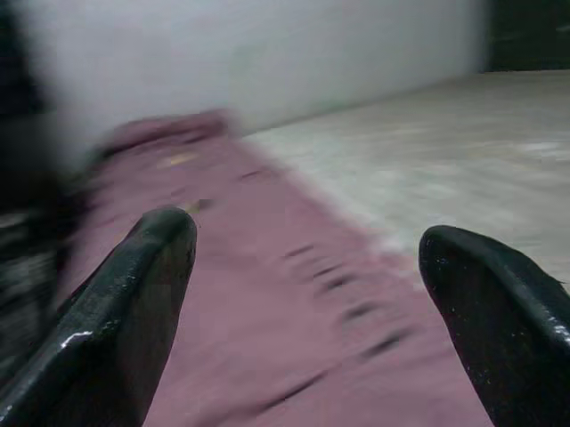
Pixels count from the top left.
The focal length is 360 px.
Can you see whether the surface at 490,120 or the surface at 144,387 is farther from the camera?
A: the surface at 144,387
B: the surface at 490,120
B
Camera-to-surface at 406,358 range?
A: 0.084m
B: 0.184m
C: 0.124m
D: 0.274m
D
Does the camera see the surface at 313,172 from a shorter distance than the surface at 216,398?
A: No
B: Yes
A
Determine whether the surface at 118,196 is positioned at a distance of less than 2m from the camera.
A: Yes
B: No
A
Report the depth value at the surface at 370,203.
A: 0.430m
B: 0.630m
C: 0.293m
B
